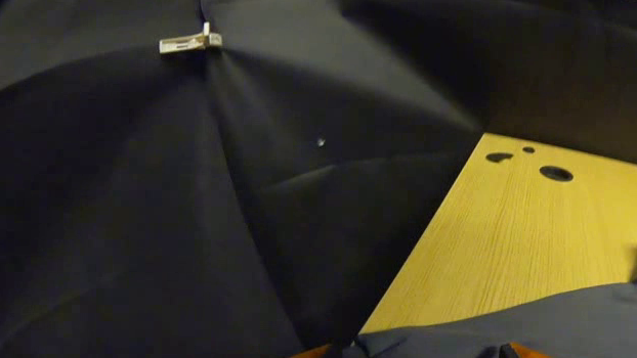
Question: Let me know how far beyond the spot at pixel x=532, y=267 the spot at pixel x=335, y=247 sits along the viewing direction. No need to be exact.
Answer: Roughly 36cm.

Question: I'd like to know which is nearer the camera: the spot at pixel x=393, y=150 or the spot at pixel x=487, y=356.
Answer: The spot at pixel x=487, y=356.

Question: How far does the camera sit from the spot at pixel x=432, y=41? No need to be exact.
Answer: Roughly 47cm.

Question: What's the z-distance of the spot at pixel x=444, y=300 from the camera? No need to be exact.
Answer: Roughly 22cm.

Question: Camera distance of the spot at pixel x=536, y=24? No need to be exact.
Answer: Roughly 35cm.

